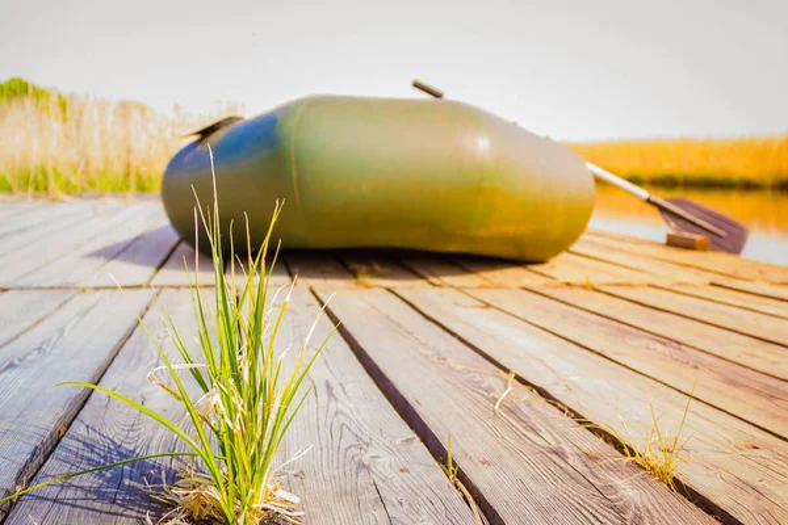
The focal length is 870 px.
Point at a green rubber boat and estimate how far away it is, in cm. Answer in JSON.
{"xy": [386, 179], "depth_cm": 197.6}
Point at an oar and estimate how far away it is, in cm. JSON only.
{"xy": [667, 206], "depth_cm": 293.6}
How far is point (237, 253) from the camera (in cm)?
221.9
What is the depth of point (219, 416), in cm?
104.4
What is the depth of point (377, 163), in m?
1.976
